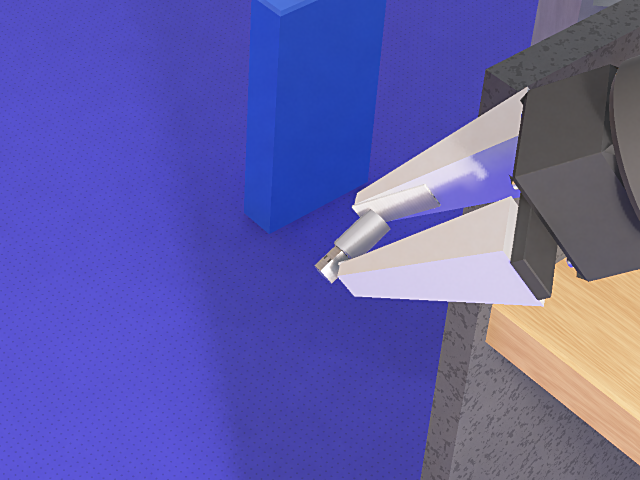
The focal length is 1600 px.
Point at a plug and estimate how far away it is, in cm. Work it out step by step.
Location: (353, 243)
Endpoints: (322, 275), (380, 217)
Size in the image = sqrt((380 - 322)^2 + (275 - 217)^2) = 82 px
Actual size: about 3.2 cm
Distance from the camera = focal length * actual size / size in the image = 1600 * 3.2 / 82 = 62.4 cm
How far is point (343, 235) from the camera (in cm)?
63.6
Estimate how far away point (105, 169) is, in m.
2.12
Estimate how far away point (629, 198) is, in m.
0.54
